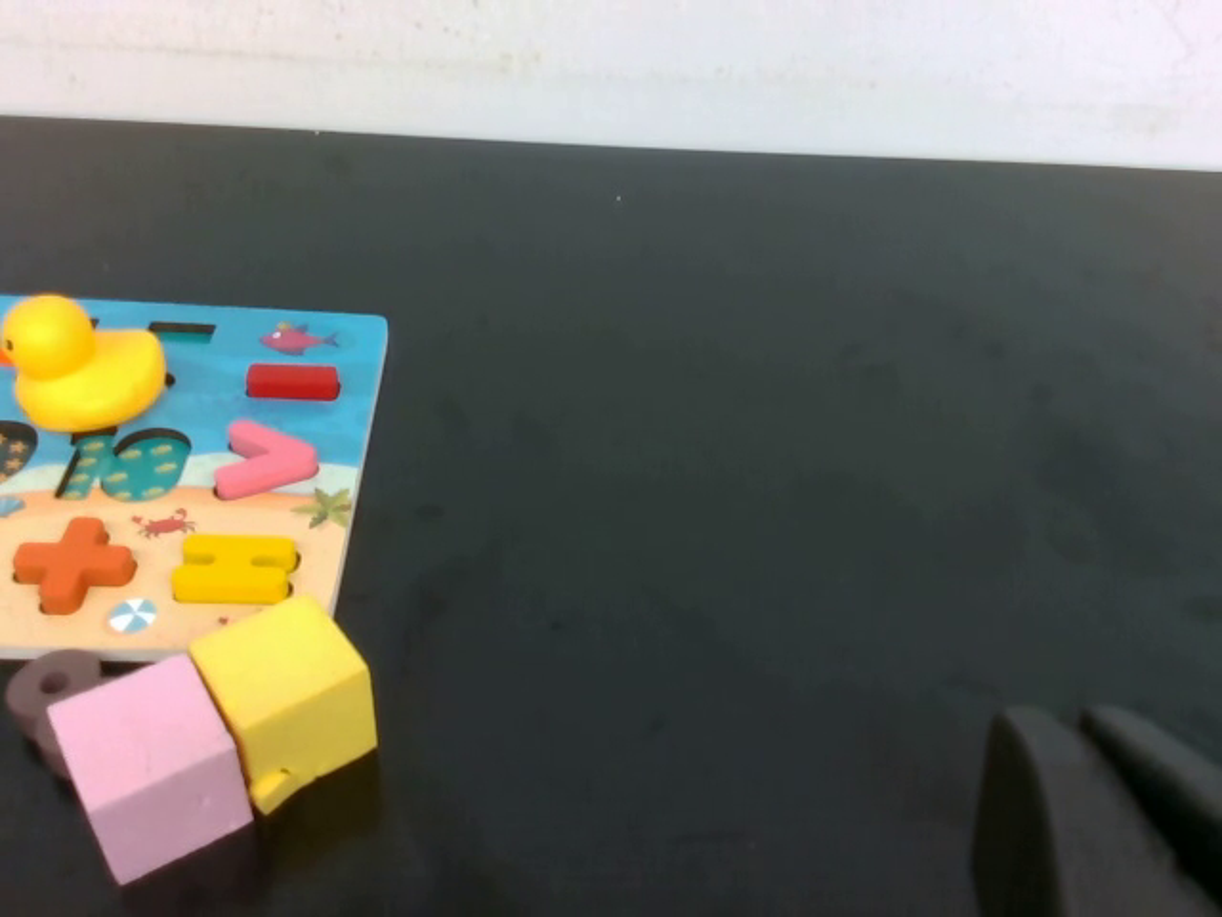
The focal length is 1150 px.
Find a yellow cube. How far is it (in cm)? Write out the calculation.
Position in the image: (287, 698)
Opposite edges: (259, 615), (327, 773)
Size in the image = √((327 − 259)² + (773 − 615)²) = 172 px
Real size ≈ 4.5 cm
Distance = focal length × real size ÷ size in the image = 1150 × 4.5 ÷ 172 = 30.1 cm
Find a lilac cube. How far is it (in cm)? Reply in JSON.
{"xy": [147, 763], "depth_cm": 26.5}
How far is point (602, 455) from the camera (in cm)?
40.5
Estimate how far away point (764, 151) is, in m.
0.586
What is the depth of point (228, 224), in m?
0.496
